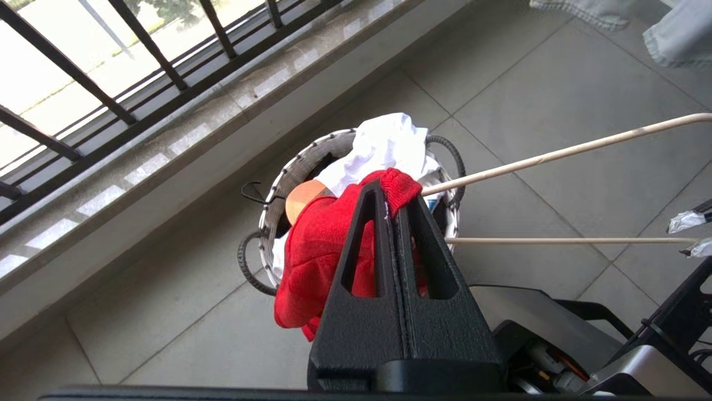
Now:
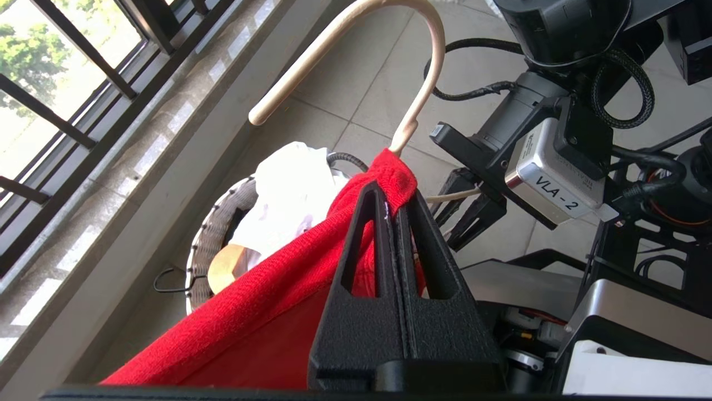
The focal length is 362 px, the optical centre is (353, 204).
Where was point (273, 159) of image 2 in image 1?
[376, 121]
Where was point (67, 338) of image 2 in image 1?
[156, 206]
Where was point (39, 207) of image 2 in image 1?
[178, 92]
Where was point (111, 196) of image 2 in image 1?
[231, 104]
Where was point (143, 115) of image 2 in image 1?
[279, 45]
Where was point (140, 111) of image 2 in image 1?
[278, 41]
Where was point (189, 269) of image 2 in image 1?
[274, 187]
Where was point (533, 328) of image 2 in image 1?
[553, 372]
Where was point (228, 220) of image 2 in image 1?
[318, 160]
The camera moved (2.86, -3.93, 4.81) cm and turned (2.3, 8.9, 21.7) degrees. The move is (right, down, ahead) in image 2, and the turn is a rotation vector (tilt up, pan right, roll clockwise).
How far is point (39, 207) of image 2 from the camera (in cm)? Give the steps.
Match in image 1: (178, 92)
Lens distortion: small
With the camera's turn undone = (178, 92) rotated by (-2.3, -8.9, -21.7) degrees = (75, 187)
Disparity in x = 75 − 39 = 36 px
Pixels from centre = 75 − 353 = -278 px
Depth = (focal length × move right − pixels from centre × move ahead) ÷ disparity = (362 × 2.86 − (-278) × 4.81) ÷ 36 = (1035.32 − (-1337.18)) ÷ 36 = 2372.5 ÷ 36 = 65.9 cm
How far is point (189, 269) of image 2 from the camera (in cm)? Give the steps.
Match in image 1: (274, 187)
Lens distortion: small
With the camera's turn undone = (274, 187) rotated by (-2.3, -8.9, -21.7) degrees = (216, 244)
Disparity in x = 216 − 189 = 27 px
Pixels from centre = 216 − 353 = -137 px
Depth = (focal length × move right − pixels from centre × move ahead) ÷ disparity = (362 × 2.86 − (-137) × 4.81) ÷ 27 = (1035.32 − (-658.97)) ÷ 27 = 1694.29 ÷ 27 = 62.8 cm
